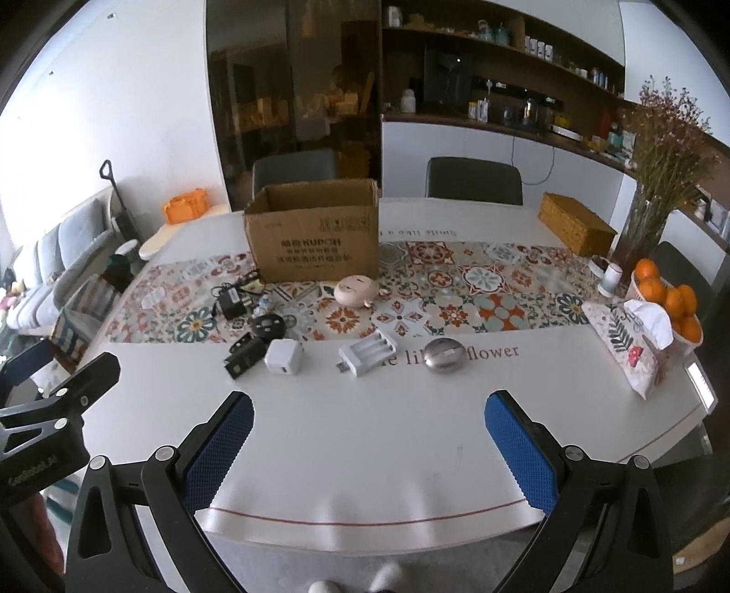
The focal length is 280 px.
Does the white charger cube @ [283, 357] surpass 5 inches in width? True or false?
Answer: False.
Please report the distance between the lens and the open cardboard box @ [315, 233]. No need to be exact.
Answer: 18 inches.
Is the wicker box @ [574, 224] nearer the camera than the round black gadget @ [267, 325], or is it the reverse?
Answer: The round black gadget.
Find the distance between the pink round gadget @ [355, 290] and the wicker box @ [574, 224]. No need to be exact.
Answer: 26 inches.
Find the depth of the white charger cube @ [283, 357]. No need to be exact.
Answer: 14 inches.
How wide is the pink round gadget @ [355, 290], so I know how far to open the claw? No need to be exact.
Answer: 3 inches.
